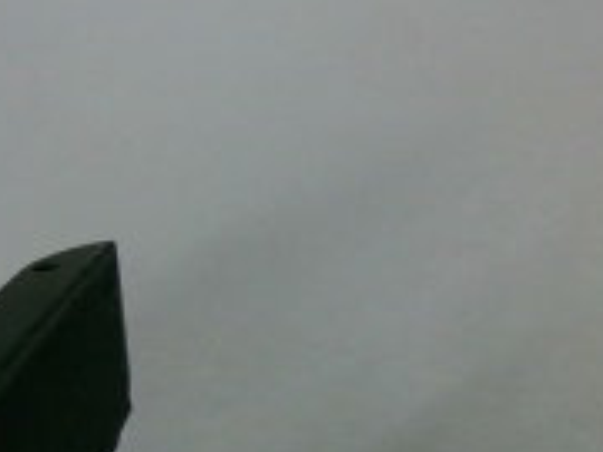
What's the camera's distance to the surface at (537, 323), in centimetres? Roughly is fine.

About 17 centimetres from the camera.

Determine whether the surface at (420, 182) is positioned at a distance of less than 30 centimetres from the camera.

yep

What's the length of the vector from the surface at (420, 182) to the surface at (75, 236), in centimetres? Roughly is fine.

Around 9 centimetres, point to point.

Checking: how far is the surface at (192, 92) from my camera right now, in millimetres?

Approximately 223 millimetres.

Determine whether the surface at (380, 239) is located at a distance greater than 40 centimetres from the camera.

nope

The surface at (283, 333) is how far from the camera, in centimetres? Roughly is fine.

It's roughly 17 centimetres from the lens.

